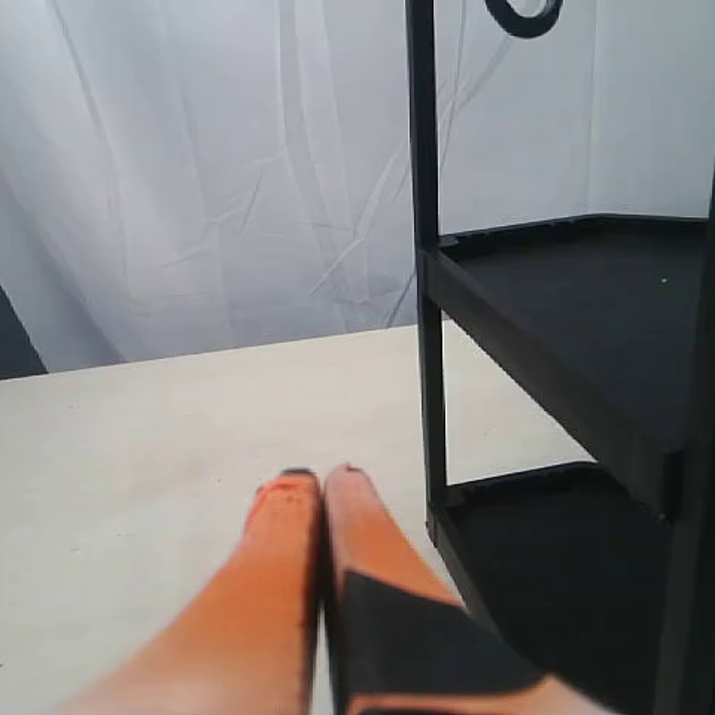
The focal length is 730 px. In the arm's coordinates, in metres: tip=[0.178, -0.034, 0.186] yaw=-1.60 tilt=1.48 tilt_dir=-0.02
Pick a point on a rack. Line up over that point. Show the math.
Rack: at (557, 373)
Going straight down, the gripper lands: below the picture
Error right in the picture ≈ 0.074 m
Error up in the picture ≈ 0.110 m
Picture right, in the arm's axes = (cos(yaw), sin(yaw)) = (cos(-1.60), sin(-1.60)) = (-0.029, -1.000)
Picture up, in the arm's axes = (-sin(yaw), cos(yaw)) = (1.000, -0.029)
Move = error right × picture right + error up × picture up = 0.074 × (-0.029, -1.000) + 0.110 × (1.000, -0.029) = (0.108, -0.077) m
New position = tip + move = (0.178, -0.034) + (0.108, -0.077) = (0.286, -0.111) m
Distance to move = √(0.108² + (-0.077)²) = 0.133 m
Lined up before moving (within 0.02 m)? 0.133 ≥ 0.02, so no
